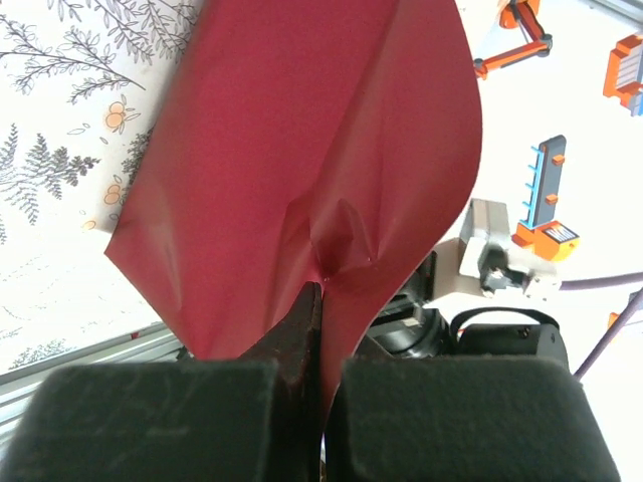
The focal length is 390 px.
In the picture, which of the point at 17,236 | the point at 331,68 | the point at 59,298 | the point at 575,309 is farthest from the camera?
the point at 575,309

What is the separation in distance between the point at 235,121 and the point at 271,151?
0.091ft

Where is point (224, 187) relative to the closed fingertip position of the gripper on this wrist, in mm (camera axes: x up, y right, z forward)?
(49, -54, 72)

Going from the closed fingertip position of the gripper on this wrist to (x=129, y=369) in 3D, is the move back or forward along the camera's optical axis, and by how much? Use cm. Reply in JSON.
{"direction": "back", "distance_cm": 11.6}

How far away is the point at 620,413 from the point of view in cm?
63.3

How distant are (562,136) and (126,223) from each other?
0.739m

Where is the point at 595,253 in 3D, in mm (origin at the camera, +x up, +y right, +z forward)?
(-21, 494, 693)

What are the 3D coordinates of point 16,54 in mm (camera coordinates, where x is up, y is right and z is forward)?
(82, -131, 170)

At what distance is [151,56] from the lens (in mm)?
219

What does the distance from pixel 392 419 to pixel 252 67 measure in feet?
0.705

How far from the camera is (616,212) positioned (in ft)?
2.223

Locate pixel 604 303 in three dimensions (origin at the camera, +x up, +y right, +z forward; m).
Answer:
(-0.109, 0.503, 0.684)

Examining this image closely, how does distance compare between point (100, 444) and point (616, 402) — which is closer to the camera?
point (100, 444)

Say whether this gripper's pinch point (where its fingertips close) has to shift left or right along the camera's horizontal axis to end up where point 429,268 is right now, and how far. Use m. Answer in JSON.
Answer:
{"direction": "right", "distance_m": 0.076}

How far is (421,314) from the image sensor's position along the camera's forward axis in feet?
0.852

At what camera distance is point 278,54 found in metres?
0.206

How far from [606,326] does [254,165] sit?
0.740m

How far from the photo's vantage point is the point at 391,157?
5.54 inches

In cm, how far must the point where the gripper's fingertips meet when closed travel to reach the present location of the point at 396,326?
13.4

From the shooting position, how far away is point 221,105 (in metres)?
0.218

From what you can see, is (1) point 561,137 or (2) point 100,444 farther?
(1) point 561,137

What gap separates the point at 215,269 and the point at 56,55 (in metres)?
0.128

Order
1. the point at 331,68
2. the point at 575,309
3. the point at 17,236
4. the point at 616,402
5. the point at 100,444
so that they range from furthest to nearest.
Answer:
the point at 575,309
the point at 616,402
the point at 17,236
the point at 331,68
the point at 100,444

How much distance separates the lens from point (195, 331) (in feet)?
0.754

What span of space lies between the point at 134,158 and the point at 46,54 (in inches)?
3.34

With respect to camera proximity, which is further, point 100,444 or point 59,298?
point 59,298

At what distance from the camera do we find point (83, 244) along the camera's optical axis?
10.74 inches
